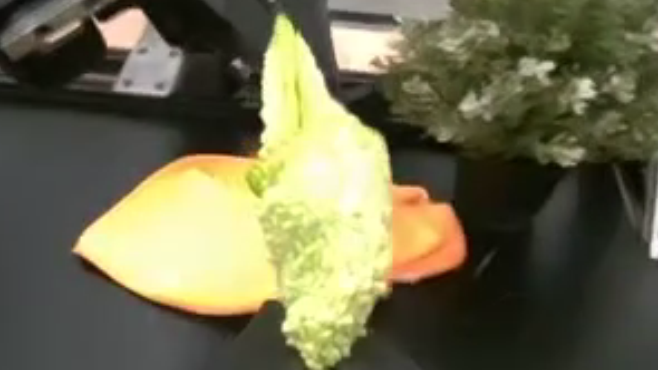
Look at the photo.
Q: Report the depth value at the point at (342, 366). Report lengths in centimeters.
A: The depth is 8.4 centimeters.
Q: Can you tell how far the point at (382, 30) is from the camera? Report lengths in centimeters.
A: It's 71.6 centimeters away.
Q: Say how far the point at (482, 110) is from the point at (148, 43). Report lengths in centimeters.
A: Best guess: 34.4 centimeters.
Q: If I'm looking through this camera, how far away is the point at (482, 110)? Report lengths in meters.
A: I'd say 0.447 meters.
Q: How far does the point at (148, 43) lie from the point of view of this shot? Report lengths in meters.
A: 0.657 meters or so.
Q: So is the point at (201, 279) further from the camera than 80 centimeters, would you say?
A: no
